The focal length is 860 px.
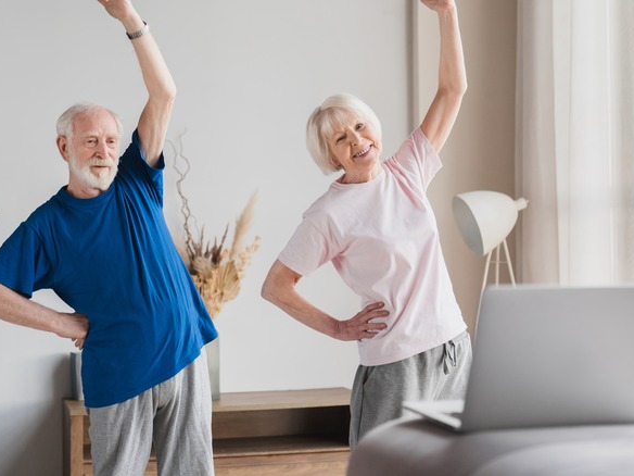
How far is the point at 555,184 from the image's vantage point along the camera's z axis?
3.84 m

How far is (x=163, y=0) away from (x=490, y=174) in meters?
1.79

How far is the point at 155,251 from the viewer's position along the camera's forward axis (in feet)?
7.30

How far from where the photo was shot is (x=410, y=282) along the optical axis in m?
2.08

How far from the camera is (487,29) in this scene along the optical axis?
4.30 meters

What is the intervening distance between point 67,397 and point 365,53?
7.12ft

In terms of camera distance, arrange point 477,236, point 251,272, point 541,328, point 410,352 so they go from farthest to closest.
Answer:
point 251,272
point 477,236
point 410,352
point 541,328

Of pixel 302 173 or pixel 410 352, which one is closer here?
pixel 410 352

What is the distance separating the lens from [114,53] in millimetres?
3962

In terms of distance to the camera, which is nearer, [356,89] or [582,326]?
[582,326]

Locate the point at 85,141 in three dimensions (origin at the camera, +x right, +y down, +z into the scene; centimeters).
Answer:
(-61, -25, 224)

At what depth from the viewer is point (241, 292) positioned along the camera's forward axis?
13.4 feet

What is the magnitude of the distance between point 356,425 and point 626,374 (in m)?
1.10

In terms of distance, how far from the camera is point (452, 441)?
1087 millimetres

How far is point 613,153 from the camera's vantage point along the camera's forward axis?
3.38 m

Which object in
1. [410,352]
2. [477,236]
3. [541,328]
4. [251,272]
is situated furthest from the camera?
[251,272]

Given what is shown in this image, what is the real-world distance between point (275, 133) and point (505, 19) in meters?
1.29

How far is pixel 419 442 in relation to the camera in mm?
1114

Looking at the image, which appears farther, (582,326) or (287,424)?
(287,424)

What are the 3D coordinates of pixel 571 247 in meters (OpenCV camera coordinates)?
(1.04, 0.04, 3.58)

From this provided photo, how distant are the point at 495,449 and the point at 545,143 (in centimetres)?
304

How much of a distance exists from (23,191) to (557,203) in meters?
2.34

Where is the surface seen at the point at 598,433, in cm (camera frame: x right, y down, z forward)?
(36, 25, 112)
